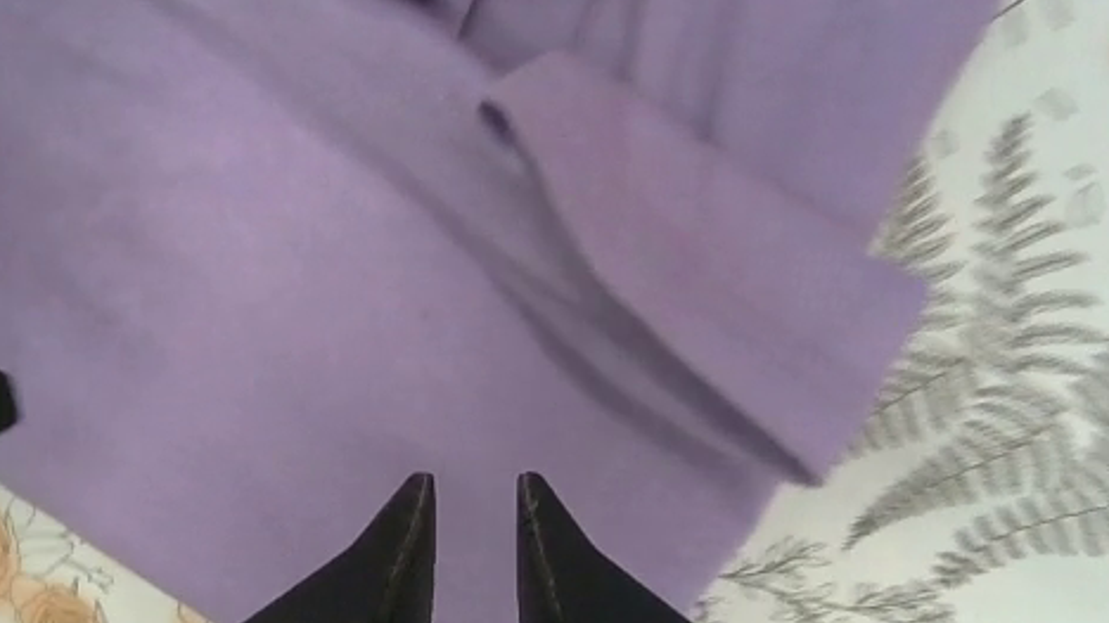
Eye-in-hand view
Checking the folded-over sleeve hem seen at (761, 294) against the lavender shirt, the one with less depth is the folded-over sleeve hem.
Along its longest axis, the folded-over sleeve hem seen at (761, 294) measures 3.6 inches.
